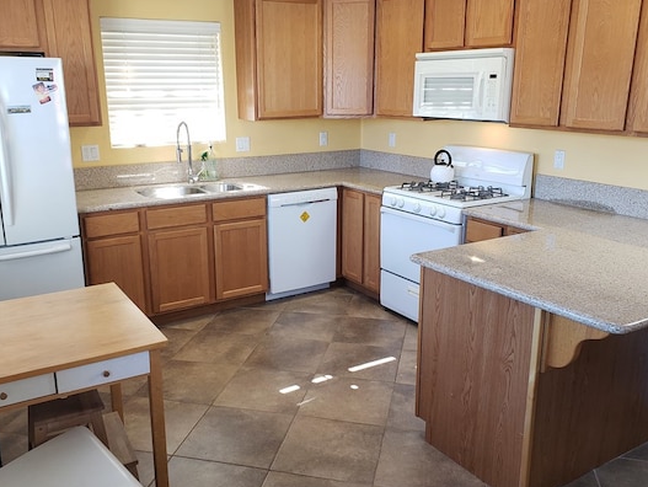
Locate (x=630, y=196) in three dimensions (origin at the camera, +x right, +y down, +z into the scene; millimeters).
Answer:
(1666, -259, 3202)

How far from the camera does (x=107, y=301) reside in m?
2.17

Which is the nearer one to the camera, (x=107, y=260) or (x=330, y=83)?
(x=107, y=260)

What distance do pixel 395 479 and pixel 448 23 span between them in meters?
2.72

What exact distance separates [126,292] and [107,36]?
5.71 ft

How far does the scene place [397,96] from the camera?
414 cm

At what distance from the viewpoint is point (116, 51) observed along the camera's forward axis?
390cm

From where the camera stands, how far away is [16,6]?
318 cm

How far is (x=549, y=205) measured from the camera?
3.47 metres

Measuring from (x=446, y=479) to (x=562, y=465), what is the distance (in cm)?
45

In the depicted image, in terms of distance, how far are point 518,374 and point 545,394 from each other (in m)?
0.12

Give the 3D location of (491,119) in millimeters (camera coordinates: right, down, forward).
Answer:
(995, -737, 3468)

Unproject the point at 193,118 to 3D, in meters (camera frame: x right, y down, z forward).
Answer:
(-0.98, -0.94, 4.30)

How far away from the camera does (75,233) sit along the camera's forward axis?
3290mm

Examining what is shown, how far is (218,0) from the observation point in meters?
4.16

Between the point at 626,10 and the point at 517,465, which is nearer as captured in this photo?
the point at 517,465

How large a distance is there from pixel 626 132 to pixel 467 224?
911mm

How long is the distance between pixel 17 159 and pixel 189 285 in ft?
4.43

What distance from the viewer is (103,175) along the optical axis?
397 centimetres

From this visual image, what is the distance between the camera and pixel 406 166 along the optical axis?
4656 millimetres

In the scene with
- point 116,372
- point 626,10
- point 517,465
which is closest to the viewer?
point 116,372

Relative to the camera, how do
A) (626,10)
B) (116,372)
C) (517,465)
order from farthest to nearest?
(626,10) > (517,465) > (116,372)

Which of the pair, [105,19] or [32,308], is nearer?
[32,308]
